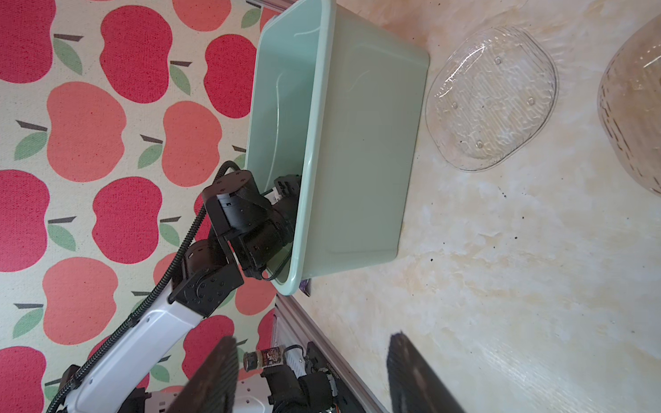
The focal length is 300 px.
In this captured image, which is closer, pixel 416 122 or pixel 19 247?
pixel 416 122

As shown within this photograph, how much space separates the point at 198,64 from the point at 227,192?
45.8cm

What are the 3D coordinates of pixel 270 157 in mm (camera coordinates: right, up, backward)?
(-115, 90, -558)

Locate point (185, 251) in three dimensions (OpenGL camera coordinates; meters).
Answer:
(-0.196, -0.055, -0.396)

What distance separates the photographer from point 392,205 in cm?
45.1

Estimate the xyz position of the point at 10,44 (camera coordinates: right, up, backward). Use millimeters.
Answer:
(-580, 274, -481)

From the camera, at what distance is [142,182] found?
643mm

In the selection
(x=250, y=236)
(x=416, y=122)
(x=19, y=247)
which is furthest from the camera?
(x=19, y=247)

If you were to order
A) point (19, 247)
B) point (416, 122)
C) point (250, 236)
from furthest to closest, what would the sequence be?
1. point (19, 247)
2. point (416, 122)
3. point (250, 236)

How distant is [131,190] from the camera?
2.085 ft

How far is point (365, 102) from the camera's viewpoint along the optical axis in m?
0.372

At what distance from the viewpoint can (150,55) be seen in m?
0.599

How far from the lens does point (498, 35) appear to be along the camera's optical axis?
0.348 m

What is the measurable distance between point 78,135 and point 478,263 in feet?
2.423

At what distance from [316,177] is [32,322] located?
696mm

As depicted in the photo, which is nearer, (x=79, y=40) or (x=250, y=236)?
(x=250, y=236)

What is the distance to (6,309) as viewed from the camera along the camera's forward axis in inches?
22.40

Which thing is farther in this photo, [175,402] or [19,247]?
[19,247]

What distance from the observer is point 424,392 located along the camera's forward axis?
0.074 m

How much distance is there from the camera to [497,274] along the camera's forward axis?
354 mm

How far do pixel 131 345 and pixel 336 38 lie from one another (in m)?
0.415

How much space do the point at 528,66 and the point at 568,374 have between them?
0.932 feet

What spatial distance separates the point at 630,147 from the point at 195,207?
741 millimetres
